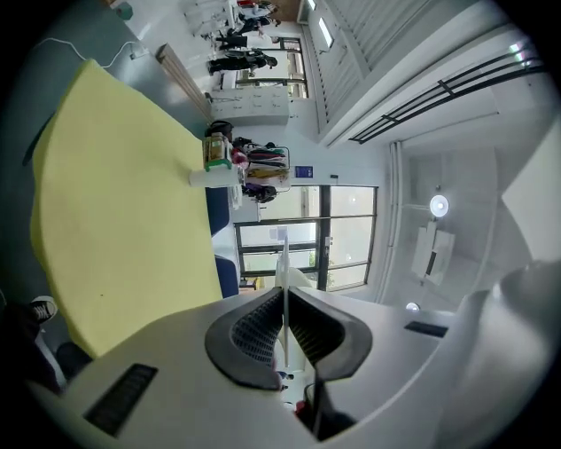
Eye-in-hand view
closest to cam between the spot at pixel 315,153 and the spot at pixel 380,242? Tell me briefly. Pretty sure it's the spot at pixel 315,153.
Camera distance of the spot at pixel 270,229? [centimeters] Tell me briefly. It's 365 cm away.
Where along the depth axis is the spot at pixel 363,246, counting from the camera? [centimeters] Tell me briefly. Roughly 404 cm from the viewpoint.
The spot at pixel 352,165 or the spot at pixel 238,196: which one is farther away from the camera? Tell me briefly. I think the spot at pixel 352,165.
